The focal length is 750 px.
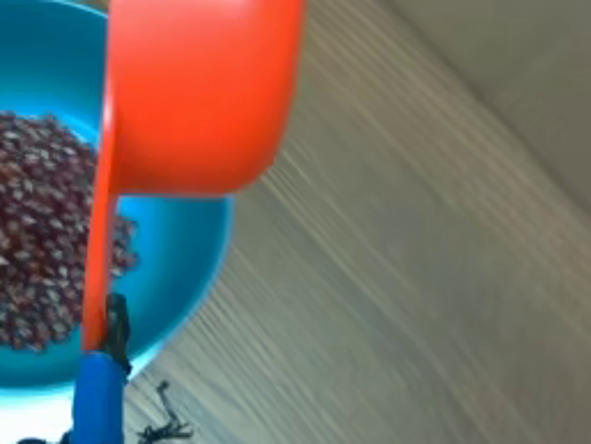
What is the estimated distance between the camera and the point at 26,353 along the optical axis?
309 millimetres

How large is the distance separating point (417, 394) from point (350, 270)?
0.073 m

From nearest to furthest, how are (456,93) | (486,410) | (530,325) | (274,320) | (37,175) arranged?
(37,175)
(274,320)
(486,410)
(530,325)
(456,93)

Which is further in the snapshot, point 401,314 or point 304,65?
point 304,65

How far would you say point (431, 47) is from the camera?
511mm

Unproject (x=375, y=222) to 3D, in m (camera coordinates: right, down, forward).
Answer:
(0.043, 0.000, 0.449)

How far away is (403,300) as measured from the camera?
438 mm

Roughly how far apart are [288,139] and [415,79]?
10.1 centimetres

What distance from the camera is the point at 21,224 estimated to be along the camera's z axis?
322mm

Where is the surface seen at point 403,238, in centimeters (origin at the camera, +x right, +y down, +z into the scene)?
(5.9, 0.9, 45.2)

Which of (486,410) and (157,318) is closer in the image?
(157,318)

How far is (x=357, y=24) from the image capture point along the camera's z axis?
0.496 metres

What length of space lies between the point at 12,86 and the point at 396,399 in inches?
10.04

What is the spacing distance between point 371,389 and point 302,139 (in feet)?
0.479

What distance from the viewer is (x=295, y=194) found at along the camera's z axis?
1.432 feet

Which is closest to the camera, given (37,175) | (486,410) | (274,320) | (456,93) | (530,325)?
(37,175)

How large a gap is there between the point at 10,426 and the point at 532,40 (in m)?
0.359

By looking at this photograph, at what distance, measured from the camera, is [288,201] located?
433 mm

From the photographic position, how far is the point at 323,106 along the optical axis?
1.521 ft

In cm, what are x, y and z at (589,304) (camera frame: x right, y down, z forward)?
(16.5, 4.8, 48.3)

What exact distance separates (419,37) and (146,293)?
10.82 inches

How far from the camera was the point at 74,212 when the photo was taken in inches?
13.18

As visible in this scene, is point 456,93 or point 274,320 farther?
point 456,93
